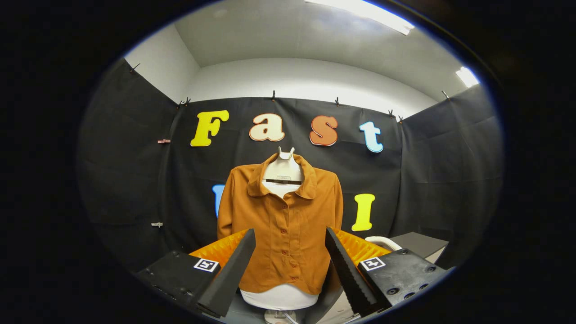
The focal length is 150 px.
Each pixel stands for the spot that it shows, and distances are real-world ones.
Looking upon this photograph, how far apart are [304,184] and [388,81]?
254.0 cm

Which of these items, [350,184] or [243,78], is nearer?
[350,184]

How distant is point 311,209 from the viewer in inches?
18.36

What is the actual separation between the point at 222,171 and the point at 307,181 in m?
0.608

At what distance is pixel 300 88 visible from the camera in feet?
4.329

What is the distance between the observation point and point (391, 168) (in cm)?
100.6

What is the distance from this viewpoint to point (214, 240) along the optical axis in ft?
2.455

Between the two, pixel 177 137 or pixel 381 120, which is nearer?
pixel 177 137

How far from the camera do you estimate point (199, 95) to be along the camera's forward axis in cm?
120.7

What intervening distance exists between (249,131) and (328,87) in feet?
3.613

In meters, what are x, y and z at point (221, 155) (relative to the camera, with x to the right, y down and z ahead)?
(-0.448, -0.096, 0.867)

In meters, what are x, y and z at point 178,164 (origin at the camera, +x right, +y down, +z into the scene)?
(-0.774, -0.032, 0.796)

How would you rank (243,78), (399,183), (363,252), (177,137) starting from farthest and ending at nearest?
1. (243,78)
2. (399,183)
3. (177,137)
4. (363,252)

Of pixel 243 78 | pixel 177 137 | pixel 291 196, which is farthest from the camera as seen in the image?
pixel 243 78

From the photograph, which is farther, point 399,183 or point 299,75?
point 299,75

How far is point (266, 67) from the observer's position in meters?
1.371

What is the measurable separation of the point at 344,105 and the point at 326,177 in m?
0.908

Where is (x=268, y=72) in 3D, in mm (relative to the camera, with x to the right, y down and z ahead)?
(-263, -1266, 1350)

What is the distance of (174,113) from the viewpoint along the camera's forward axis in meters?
0.805

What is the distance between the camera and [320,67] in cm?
144.8

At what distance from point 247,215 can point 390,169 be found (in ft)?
3.639

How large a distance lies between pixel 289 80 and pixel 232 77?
2.194 feet

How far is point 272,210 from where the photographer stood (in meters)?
0.456
